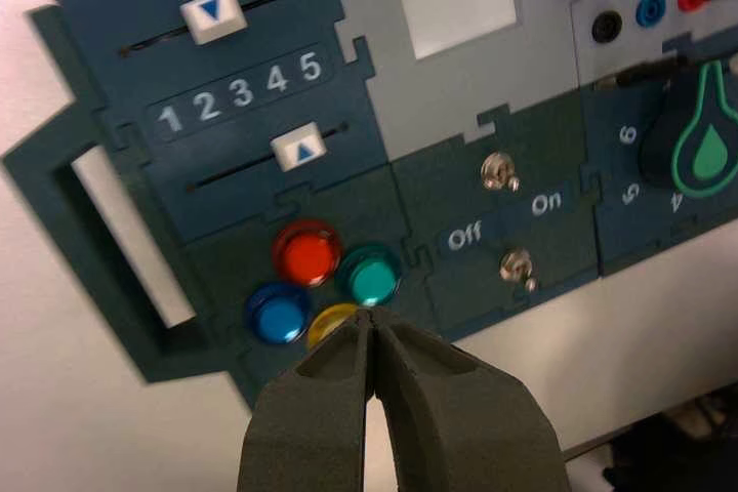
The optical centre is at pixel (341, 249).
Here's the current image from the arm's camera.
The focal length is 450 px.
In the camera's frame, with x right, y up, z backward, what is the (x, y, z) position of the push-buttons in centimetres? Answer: (-1.4, -0.2, -19.7)
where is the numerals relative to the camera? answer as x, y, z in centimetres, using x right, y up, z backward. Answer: (-3.9, 6.3, -17.7)
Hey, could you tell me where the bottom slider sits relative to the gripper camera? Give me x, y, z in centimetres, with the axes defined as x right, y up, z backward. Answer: (-1.7, 3.9, -17.5)
